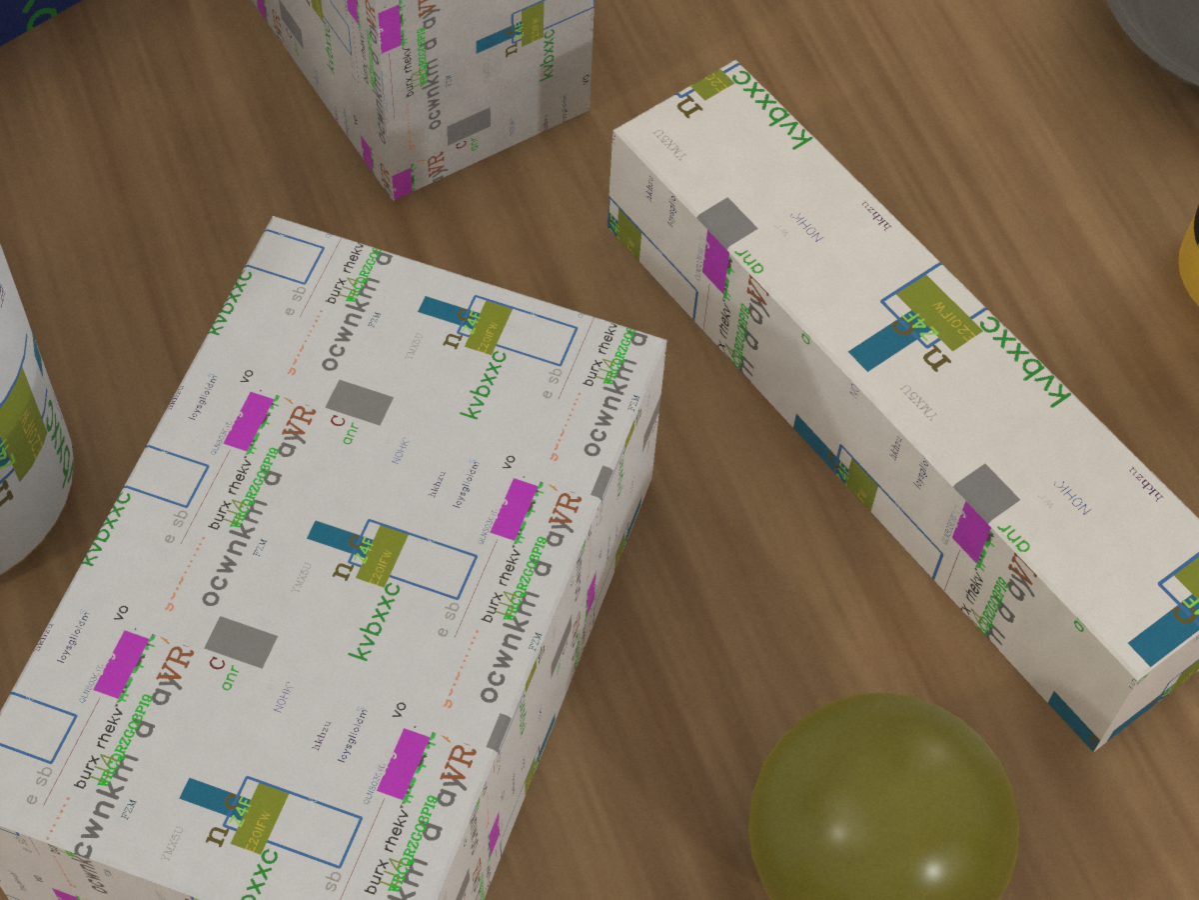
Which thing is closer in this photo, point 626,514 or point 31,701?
point 31,701

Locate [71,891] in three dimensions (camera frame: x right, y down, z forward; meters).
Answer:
(-0.108, 0.090, 0.424)

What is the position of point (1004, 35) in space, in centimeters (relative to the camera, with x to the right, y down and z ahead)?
(11.6, -11.8, 59.5)

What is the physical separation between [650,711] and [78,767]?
138 mm

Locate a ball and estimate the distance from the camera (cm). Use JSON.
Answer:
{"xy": [883, 806], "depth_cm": 41.6}

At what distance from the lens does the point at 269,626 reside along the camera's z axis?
0.42 m

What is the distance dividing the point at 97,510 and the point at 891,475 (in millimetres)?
192

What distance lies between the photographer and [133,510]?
43.5cm

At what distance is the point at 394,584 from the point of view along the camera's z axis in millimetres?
429

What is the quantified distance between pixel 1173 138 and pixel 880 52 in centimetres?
8.5

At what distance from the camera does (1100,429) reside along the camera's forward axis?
47.9 centimetres

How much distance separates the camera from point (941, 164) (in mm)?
570

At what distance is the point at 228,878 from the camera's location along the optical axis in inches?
15.59

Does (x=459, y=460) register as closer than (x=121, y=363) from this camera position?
Yes

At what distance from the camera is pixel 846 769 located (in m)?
0.42

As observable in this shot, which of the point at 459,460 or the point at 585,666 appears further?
the point at 585,666

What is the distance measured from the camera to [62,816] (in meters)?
0.40
